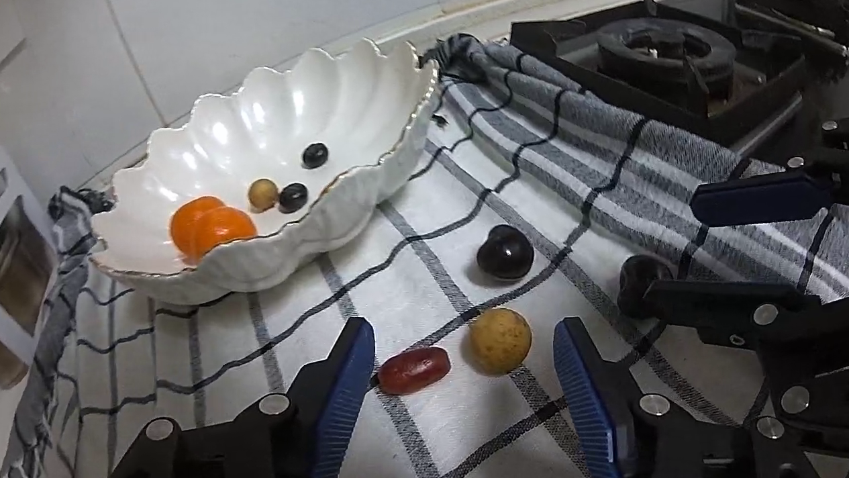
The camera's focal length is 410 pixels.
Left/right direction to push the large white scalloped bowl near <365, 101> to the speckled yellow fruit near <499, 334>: right.
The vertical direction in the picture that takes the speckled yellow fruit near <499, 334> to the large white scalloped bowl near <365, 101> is up.
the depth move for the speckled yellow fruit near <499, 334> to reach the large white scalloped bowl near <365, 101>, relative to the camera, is farther
